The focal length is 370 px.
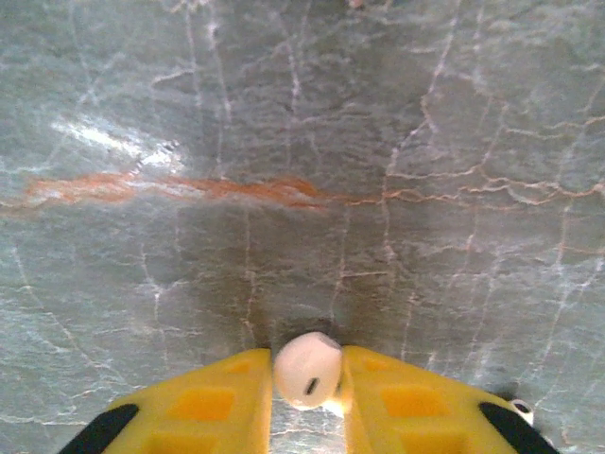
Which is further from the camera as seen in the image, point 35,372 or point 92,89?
point 35,372

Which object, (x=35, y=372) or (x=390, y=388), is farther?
(x=35, y=372)

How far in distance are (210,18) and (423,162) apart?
39 millimetres

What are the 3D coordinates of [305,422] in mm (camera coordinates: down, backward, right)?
(59, -109, 0)

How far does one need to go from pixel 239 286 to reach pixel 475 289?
0.05 m

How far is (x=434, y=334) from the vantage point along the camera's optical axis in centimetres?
8.7

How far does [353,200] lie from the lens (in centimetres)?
6.7

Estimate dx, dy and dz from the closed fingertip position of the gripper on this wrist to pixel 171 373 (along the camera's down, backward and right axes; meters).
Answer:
(0.004, -0.003, -0.036)

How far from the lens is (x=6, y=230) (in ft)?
0.23

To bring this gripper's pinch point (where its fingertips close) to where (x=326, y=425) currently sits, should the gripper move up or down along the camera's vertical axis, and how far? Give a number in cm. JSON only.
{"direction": "down", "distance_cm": 2.5}

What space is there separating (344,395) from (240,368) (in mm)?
26

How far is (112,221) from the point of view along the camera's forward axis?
0.07m

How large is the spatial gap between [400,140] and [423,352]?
5.6 cm

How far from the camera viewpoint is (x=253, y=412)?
63 millimetres

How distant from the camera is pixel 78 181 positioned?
65 mm

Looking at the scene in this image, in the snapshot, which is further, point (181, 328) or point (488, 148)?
point (181, 328)

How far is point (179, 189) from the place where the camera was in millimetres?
66

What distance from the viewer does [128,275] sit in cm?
7.7

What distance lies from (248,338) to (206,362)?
1.5 centimetres

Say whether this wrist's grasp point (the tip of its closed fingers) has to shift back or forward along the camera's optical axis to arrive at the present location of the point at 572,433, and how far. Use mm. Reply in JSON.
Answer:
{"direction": "forward", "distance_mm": 18}

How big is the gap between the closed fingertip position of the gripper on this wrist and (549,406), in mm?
71

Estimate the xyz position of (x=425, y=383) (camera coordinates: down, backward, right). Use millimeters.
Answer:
(31, -71, 23)

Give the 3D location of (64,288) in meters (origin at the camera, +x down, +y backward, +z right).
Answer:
(0.014, -0.079, -0.052)

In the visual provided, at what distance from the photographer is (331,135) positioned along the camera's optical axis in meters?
0.06

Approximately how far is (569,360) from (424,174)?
0.07 m
